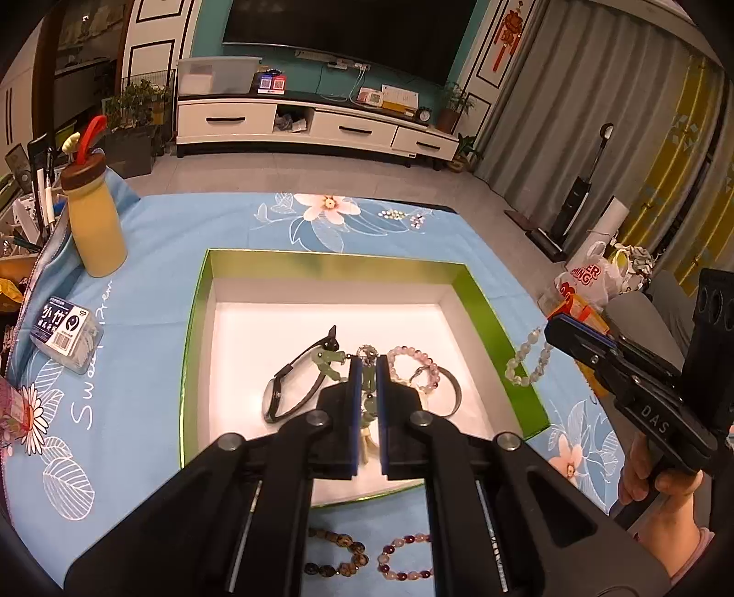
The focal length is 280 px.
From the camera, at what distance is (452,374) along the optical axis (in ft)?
0.92

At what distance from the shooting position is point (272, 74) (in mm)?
1237

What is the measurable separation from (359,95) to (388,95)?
23.3 cm

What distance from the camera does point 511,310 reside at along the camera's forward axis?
40.7cm

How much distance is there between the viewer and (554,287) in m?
1.11

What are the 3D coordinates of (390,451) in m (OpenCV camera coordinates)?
(0.006, 0.044, 0.068)

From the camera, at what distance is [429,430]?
0.07 m

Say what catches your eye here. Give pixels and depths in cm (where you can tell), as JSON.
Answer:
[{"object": "green box", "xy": [486, 317], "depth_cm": 27.7}, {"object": "dark bangle", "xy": [454, 395]}, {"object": "pale bead bracelet", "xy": [528, 358]}, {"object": "small clear box", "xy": [64, 331]}, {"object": "black watch", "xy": [285, 391]}, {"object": "yellow bottle", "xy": [94, 230]}]

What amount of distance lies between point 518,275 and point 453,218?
109.0cm

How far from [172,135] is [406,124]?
5.198 ft

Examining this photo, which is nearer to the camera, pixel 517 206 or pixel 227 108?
pixel 227 108

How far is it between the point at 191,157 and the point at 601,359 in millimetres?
1904

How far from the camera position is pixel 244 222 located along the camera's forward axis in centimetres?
36.9

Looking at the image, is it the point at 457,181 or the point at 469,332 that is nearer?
the point at 469,332

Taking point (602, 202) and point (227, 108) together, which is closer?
point (227, 108)

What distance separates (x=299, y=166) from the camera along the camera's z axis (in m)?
1.56

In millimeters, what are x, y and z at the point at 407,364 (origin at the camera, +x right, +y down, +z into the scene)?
(42, 76, 284)

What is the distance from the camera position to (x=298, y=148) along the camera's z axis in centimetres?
164.7
